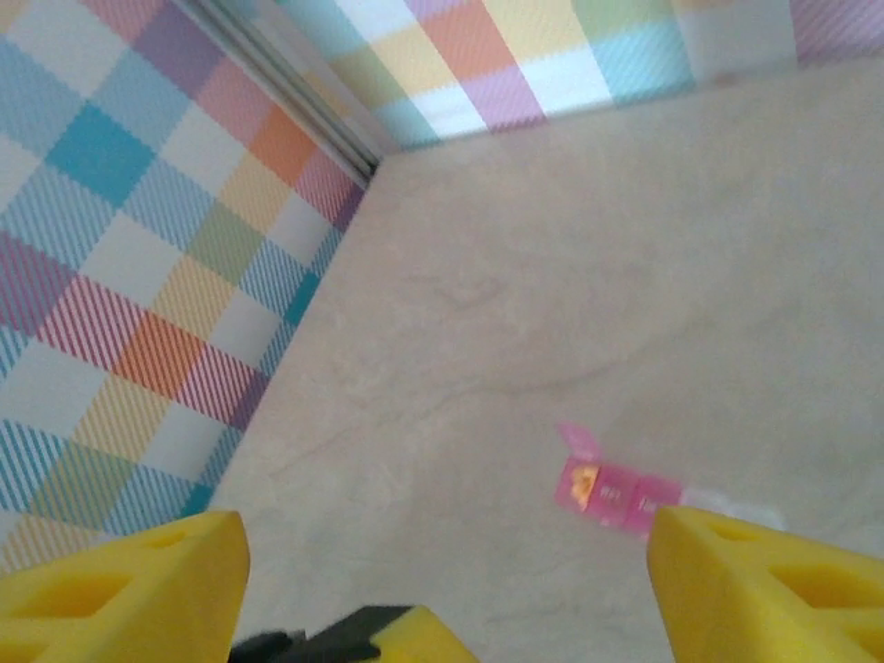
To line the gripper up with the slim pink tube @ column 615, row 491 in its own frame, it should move 5 inches right and 8 inches down.
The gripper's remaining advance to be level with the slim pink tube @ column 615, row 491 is 9 inches.
